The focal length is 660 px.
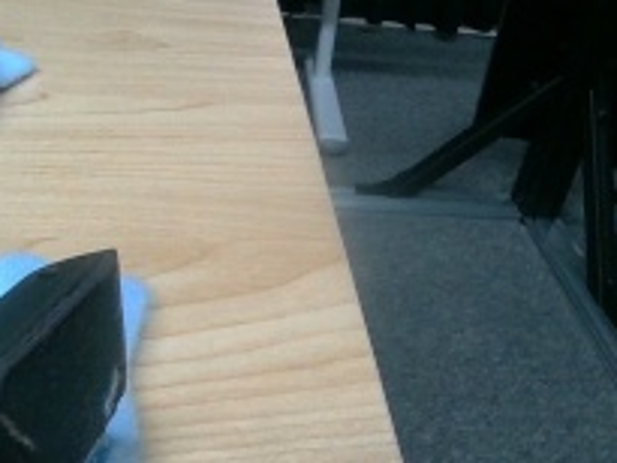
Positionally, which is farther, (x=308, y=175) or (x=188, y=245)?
(x=308, y=175)

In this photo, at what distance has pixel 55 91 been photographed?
27.2 centimetres

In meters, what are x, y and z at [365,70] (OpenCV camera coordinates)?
(0.164, -0.456, 1.878)

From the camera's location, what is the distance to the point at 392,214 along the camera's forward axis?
1.301 metres

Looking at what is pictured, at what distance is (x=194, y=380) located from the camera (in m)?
0.159

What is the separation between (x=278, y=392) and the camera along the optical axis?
15.9 cm

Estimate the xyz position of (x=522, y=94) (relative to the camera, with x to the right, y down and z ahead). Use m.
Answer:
(0.415, -0.264, 1.270)

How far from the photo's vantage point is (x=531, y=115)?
1.258m

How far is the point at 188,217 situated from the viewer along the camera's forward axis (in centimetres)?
21.4

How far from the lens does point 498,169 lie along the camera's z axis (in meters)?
1.501

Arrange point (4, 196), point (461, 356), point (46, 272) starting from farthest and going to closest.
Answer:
1. point (461, 356)
2. point (4, 196)
3. point (46, 272)

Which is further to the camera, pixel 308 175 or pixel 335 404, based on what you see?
pixel 308 175

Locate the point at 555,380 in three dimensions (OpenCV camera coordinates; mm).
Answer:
(380, 230, 989)

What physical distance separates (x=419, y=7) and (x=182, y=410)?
221.3 cm

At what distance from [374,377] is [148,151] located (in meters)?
0.127

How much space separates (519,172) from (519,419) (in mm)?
606

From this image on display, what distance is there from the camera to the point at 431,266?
1185 mm

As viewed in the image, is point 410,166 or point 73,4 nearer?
point 73,4

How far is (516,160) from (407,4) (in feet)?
2.866

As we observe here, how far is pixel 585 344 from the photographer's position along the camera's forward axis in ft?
3.489

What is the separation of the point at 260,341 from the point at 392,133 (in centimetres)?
145.3

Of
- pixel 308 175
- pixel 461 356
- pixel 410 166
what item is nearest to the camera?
pixel 308 175

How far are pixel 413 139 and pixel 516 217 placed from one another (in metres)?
0.340
